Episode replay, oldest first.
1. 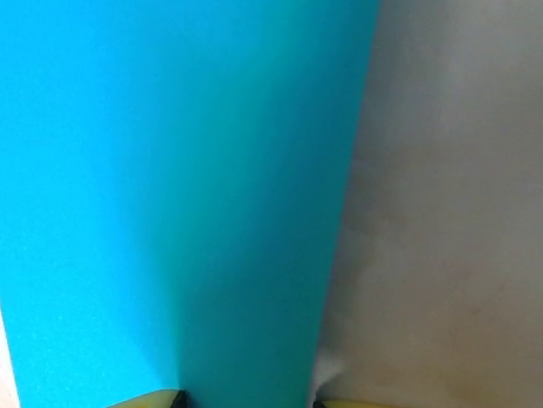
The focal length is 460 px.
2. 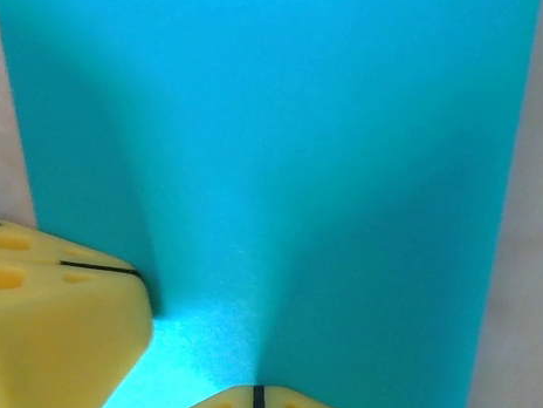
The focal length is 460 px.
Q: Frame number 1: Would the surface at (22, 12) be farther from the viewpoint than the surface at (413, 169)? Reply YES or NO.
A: YES
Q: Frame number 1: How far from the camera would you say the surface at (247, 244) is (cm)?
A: 7.8
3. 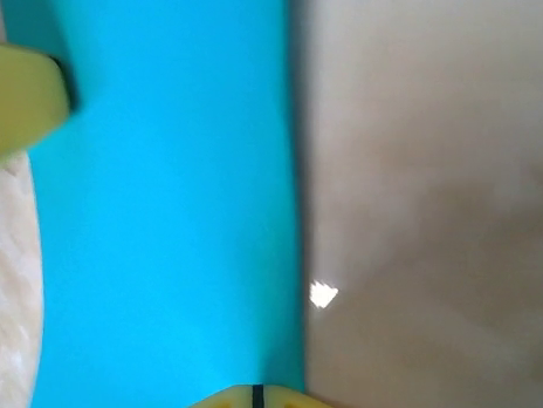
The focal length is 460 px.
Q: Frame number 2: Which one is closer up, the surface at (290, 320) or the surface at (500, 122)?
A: surface at (500, 122)
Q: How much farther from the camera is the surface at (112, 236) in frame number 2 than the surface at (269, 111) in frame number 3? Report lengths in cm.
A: 2.1
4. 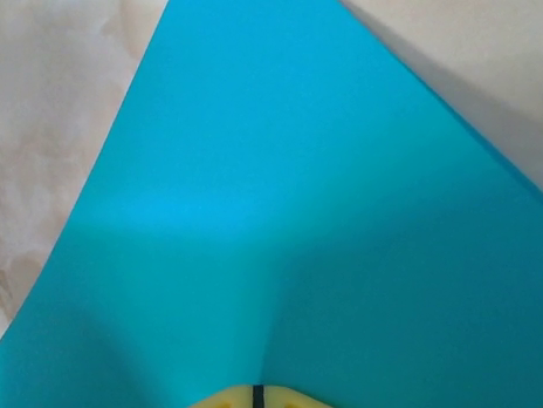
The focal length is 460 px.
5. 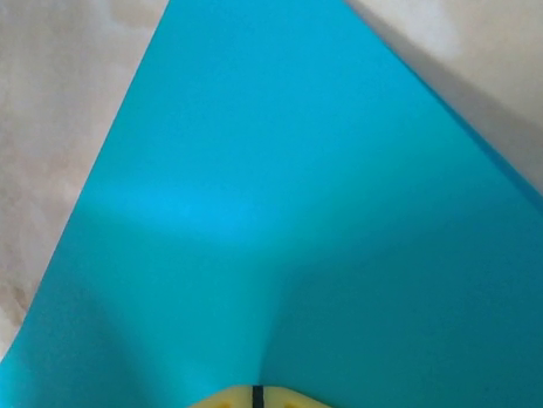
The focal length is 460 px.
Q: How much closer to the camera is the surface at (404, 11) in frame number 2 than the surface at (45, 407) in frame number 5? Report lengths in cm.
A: 9.5
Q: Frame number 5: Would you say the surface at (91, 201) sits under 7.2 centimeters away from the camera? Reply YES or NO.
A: NO
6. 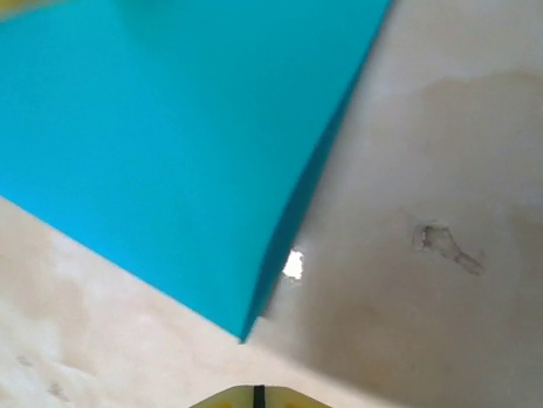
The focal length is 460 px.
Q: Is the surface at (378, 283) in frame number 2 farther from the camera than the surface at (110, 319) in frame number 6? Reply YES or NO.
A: NO
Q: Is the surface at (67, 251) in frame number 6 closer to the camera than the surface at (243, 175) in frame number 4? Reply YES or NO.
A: NO
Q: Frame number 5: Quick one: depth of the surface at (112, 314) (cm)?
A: 12.5
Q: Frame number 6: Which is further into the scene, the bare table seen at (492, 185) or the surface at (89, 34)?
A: surface at (89, 34)
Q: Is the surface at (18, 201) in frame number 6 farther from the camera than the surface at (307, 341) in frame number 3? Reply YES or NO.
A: YES
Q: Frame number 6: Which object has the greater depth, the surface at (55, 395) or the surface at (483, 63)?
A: surface at (55, 395)
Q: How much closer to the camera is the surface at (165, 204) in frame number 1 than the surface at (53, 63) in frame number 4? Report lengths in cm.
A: 4.7
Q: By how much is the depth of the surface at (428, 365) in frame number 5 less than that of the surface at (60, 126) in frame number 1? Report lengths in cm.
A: 2.0
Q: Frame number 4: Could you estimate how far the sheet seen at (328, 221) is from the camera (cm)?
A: 7.8
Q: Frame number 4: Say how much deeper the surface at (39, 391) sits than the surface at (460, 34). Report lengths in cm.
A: 9.2
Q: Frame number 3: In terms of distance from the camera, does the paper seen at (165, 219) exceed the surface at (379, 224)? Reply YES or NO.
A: YES
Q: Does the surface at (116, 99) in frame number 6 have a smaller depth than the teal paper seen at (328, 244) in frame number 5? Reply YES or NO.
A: NO
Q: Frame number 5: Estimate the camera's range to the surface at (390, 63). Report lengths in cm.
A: 7.0
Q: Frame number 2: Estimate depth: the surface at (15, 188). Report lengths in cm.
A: 10.5
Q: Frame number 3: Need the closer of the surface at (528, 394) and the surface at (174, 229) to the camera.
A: surface at (528, 394)
